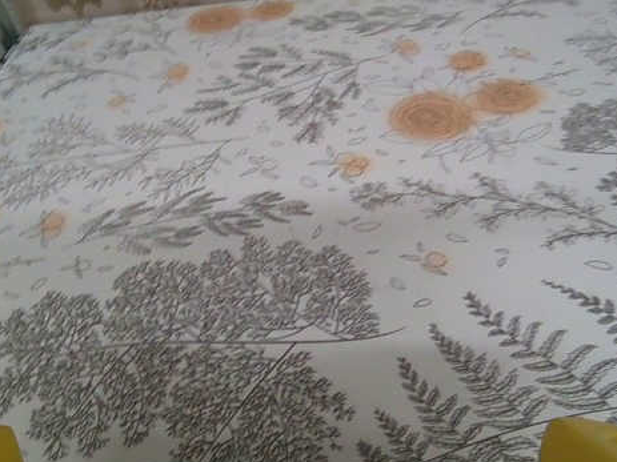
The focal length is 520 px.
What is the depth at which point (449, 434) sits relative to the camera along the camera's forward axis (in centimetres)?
16.3

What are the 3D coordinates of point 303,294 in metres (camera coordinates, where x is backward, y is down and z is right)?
(-0.203, 0.025, -0.002)

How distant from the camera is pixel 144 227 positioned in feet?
0.769

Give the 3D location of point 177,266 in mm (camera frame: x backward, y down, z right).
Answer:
(-217, 15, -56)

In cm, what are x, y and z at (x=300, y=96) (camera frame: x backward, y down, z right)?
(-29.4, -7.5, -0.5)

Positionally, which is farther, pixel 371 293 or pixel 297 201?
pixel 297 201

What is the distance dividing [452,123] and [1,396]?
0.768 feet

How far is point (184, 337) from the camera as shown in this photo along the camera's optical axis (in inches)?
7.60

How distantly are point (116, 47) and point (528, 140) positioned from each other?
27.1 centimetres

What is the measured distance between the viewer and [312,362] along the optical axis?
7.18 inches

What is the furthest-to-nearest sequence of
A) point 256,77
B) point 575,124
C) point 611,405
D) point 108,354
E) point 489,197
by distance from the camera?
point 256,77
point 575,124
point 489,197
point 108,354
point 611,405

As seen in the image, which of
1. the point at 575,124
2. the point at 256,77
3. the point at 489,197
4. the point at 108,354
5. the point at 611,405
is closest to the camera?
the point at 611,405

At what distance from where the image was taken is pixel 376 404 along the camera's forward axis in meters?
0.171

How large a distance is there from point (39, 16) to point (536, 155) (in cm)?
41.1

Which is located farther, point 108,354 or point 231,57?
point 231,57

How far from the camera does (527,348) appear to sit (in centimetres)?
18.1

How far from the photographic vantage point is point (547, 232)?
0.215m

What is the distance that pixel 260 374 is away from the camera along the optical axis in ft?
0.592

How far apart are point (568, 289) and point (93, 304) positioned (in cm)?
18.4

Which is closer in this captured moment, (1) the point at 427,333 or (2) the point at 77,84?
(1) the point at 427,333

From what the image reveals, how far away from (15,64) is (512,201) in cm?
33.5

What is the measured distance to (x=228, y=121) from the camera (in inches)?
11.17

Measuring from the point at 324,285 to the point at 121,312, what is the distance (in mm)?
82
